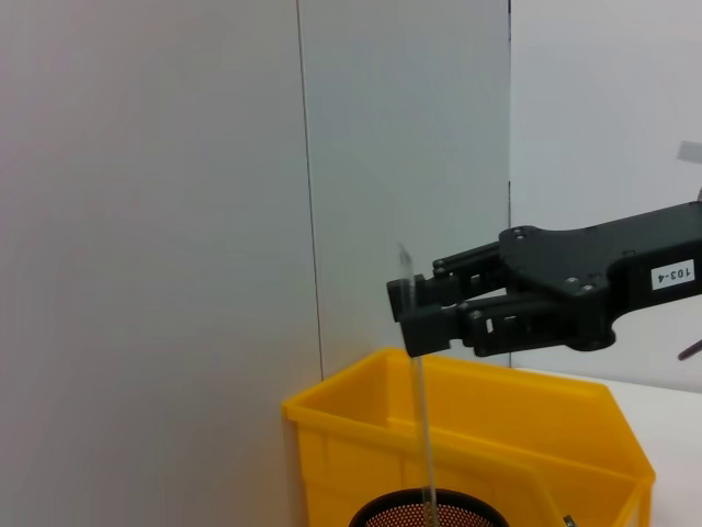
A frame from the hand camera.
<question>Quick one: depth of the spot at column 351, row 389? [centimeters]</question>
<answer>52 centimeters.</answer>
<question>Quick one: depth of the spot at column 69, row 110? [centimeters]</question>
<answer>31 centimeters.</answer>
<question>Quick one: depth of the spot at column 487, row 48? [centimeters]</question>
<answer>71 centimeters.</answer>
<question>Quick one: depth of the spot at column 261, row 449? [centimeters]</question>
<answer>45 centimeters.</answer>
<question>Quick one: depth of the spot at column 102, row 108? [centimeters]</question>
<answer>33 centimeters.</answer>
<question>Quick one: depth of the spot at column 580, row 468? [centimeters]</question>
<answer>48 centimeters.</answer>
